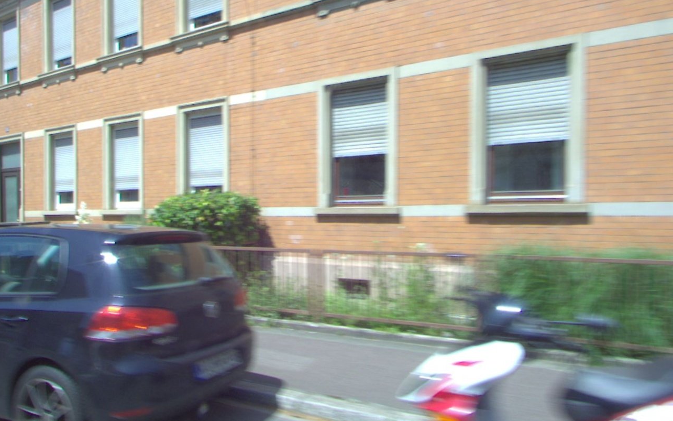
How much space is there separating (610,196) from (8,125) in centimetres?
1387

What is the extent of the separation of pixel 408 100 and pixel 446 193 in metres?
1.43

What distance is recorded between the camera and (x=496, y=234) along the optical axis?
7107 millimetres

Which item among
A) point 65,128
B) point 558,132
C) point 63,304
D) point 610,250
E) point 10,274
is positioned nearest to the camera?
point 63,304

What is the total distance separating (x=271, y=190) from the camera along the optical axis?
8879 mm

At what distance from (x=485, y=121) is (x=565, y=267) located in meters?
2.45

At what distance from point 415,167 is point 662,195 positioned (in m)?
2.92

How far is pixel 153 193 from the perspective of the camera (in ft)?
34.0

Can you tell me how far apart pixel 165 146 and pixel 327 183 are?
384 centimetres

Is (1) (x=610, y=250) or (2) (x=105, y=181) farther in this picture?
(2) (x=105, y=181)

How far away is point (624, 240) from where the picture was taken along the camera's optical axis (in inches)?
253

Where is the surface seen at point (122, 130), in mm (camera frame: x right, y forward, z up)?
(-4787, 11095, 1728)

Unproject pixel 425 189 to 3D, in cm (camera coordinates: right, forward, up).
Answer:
(125, 756, 29)

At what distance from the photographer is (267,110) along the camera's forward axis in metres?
8.92

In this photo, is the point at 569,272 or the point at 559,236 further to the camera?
the point at 559,236

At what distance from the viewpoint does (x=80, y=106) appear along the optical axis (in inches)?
455

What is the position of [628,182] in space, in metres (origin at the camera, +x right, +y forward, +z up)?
(3.37, 6.42, 0.31)

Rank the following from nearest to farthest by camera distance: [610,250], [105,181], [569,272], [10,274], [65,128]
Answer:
[10,274], [569,272], [610,250], [105,181], [65,128]

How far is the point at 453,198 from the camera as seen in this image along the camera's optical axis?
24.2 ft

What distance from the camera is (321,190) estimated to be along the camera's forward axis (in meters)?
8.38

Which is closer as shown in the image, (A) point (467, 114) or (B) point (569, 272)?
(B) point (569, 272)

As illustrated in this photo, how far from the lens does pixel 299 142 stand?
8.59m

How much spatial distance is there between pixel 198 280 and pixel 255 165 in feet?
17.5
